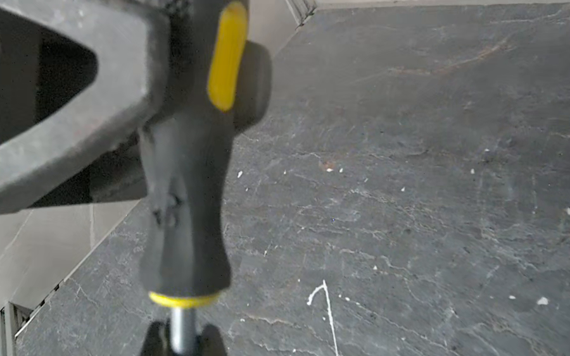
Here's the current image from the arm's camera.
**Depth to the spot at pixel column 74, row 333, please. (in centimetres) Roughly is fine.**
53 centimetres

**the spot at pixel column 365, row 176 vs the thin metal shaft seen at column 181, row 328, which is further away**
the spot at pixel column 365, row 176

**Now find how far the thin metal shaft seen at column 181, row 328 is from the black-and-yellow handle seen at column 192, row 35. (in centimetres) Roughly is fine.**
5 centimetres

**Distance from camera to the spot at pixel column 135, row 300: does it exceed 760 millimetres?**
nope

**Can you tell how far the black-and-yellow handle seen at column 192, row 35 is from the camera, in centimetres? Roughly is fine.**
7 centimetres

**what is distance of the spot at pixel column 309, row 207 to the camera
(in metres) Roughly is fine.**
0.48 metres

